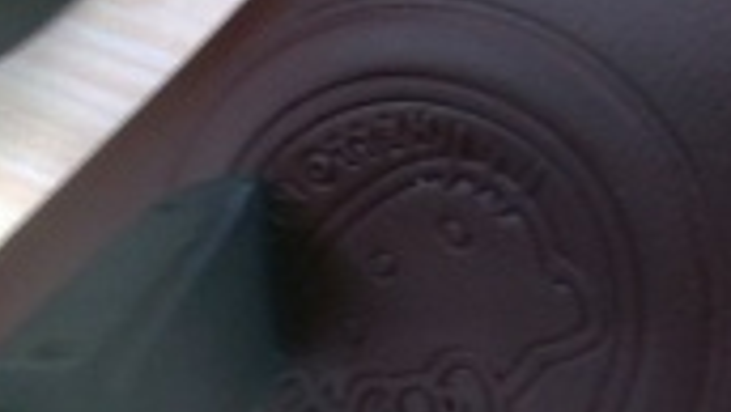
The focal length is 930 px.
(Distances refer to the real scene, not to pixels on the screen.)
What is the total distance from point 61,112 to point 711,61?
0.097m

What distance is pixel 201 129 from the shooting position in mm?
95

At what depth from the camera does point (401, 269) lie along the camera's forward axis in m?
0.094

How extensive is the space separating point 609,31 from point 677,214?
18mm

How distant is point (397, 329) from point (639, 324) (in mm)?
25

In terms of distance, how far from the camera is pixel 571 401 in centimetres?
9.0

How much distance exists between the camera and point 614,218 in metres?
0.085

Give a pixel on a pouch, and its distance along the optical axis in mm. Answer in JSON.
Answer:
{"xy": [537, 282], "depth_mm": 89}

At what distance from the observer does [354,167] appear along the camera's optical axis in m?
0.095

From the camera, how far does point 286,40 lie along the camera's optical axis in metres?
0.100

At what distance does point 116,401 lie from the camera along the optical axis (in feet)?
0.210

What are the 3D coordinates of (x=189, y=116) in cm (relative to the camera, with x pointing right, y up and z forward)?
(-1.8, 0.9, 9.9)

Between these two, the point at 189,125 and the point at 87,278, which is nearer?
the point at 87,278

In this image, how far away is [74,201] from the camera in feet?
0.329

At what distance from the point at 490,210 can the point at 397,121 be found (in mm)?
13

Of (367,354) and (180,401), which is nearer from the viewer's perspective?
(180,401)

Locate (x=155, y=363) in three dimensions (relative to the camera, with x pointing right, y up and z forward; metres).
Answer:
(-0.014, -0.011, 0.068)
